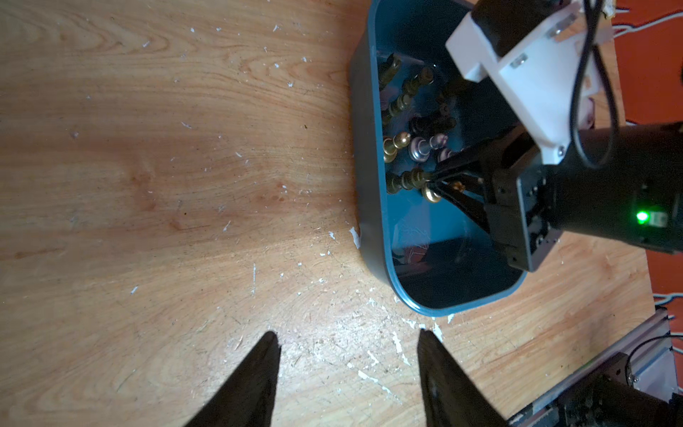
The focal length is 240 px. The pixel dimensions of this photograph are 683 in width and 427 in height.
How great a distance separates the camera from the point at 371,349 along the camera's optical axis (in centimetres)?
22.2

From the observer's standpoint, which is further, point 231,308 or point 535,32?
point 231,308

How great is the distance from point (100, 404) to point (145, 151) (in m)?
0.152

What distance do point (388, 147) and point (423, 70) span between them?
0.081 metres

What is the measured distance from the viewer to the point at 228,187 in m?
0.184

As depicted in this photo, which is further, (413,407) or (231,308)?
(413,407)

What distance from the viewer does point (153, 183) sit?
0.165 meters

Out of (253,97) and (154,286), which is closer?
(154,286)

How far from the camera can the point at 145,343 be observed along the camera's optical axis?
0.158 metres

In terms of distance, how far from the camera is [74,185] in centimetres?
14.9

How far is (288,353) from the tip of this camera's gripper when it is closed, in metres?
0.124

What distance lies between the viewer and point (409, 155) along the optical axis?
24.9cm

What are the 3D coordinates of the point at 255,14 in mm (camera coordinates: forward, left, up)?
(201, 75, 152)

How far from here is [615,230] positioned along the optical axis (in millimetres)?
118

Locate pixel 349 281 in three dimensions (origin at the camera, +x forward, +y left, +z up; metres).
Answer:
(0.219, -0.005, -0.064)

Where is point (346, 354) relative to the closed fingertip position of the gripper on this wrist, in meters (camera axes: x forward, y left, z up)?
(0.117, -0.001, -0.072)

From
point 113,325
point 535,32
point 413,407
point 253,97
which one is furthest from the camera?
point 413,407

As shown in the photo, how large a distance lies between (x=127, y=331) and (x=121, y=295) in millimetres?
22

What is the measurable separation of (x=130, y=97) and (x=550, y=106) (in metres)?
0.256

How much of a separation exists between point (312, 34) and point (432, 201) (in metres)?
0.191

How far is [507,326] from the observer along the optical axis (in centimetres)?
29.8

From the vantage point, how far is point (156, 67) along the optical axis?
170 millimetres

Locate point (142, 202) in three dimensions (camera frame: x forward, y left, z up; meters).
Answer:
(0.162, 0.137, 0.003)

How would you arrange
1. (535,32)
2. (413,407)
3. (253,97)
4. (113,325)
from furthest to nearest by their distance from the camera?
(413,407)
(253,97)
(113,325)
(535,32)

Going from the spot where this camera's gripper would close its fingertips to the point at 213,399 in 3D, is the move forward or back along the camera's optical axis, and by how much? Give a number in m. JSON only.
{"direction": "back", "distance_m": 0.032}

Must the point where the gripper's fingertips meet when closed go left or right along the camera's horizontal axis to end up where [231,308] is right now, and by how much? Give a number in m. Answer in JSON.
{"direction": "left", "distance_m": 0.085}
